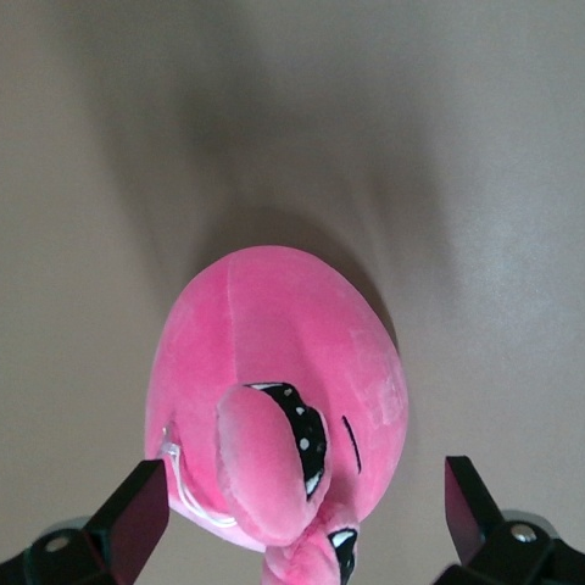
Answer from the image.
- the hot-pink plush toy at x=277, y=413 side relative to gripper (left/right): left
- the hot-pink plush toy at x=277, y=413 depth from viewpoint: 7 inches
